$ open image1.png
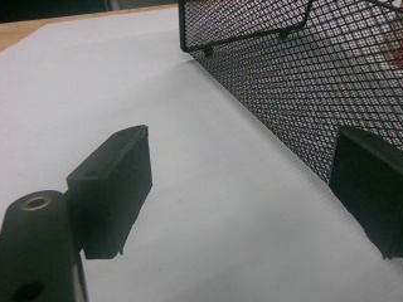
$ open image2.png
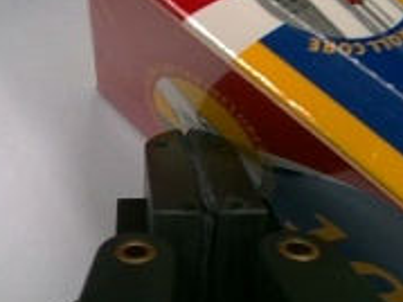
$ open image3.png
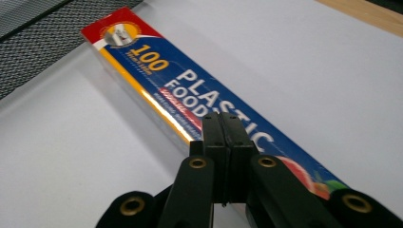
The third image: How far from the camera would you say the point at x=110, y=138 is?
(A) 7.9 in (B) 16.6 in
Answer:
A
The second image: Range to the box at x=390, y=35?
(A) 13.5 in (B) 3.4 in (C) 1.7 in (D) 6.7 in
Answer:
B
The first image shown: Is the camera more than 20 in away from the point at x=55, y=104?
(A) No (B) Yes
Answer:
A
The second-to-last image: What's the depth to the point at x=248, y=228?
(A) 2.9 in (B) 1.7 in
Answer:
A
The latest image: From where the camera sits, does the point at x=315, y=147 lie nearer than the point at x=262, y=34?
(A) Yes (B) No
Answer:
A
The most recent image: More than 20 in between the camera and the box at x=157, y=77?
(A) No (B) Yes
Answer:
A
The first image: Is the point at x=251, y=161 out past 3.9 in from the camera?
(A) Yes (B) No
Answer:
A
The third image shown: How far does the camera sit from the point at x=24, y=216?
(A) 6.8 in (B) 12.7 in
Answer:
A
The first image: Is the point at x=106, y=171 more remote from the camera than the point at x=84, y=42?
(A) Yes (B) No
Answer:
B
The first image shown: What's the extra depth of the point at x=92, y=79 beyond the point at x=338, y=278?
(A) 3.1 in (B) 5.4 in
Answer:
B
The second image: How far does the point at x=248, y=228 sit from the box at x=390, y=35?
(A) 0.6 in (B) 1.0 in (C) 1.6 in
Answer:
C
